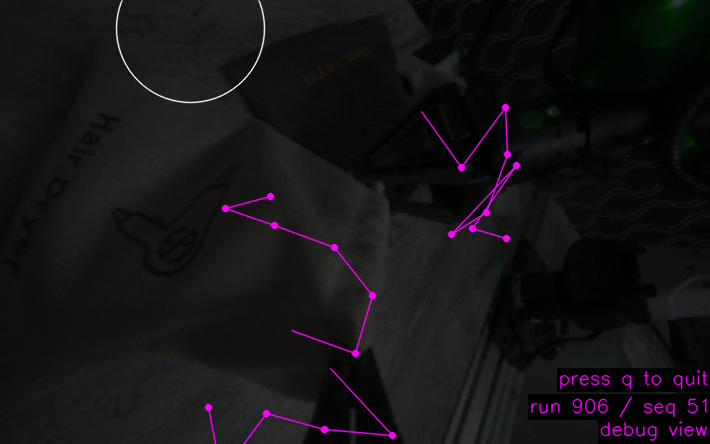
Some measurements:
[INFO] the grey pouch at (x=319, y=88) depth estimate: 11 inches
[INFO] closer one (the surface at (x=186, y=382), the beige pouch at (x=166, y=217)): the beige pouch at (x=166, y=217)
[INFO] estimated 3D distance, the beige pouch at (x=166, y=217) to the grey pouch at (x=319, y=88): 8 inches
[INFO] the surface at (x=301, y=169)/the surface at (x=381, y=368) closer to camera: the surface at (x=301, y=169)
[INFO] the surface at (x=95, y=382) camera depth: 7 inches
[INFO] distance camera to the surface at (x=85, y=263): 6 inches
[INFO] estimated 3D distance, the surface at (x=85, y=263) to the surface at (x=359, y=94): 10 inches
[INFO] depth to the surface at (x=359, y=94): 11 inches
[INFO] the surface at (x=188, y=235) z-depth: 6 inches
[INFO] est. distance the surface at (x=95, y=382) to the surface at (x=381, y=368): 9 inches
